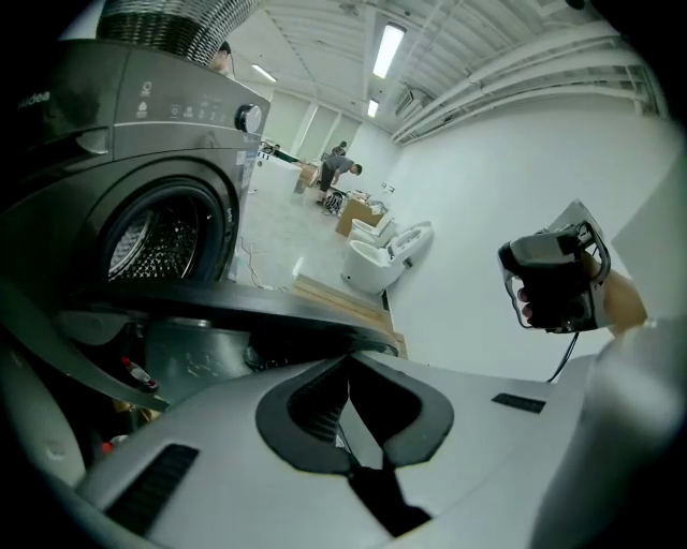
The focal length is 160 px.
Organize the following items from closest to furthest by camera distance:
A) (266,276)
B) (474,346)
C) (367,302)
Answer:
(474,346), (266,276), (367,302)

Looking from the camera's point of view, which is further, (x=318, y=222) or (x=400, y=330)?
(x=318, y=222)

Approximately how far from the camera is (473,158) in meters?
1.218

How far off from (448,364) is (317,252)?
1.682m

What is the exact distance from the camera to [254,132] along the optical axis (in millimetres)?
296

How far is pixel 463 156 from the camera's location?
1395 millimetres

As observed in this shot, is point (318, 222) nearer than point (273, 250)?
No

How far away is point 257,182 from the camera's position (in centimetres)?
246.4

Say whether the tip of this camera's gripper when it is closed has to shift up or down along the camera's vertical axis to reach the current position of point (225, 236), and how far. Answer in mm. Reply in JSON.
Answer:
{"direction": "up", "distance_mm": 162}

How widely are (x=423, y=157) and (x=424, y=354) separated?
319.1 cm

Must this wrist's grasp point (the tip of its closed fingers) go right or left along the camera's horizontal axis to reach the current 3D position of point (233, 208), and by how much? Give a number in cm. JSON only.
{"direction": "left", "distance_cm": 32.4}

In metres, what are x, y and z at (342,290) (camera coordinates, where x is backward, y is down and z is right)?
(-1.646, 0.184, -0.021)

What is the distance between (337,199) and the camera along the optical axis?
10.781 ft

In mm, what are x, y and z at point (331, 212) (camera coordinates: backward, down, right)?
(-3280, -1247, -291)

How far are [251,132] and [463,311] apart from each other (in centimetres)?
129.1

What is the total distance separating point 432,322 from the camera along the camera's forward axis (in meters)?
1.089

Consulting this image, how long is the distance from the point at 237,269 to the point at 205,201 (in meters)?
1.082

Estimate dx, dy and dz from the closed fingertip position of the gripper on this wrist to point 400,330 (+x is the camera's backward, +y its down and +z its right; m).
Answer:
(-1.244, 0.471, 0.489)

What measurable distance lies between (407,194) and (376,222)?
758 millimetres

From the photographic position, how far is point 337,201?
3.289m

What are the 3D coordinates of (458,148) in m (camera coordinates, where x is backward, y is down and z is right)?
(-1.508, -1.581, 1.451)

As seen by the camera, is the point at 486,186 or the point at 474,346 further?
the point at 486,186

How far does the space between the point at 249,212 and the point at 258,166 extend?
4.023 feet

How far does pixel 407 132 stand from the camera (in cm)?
301.0

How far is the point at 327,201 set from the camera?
3277mm

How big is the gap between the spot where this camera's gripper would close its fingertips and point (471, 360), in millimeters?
1004

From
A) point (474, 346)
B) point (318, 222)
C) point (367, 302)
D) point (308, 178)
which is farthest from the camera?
point (308, 178)
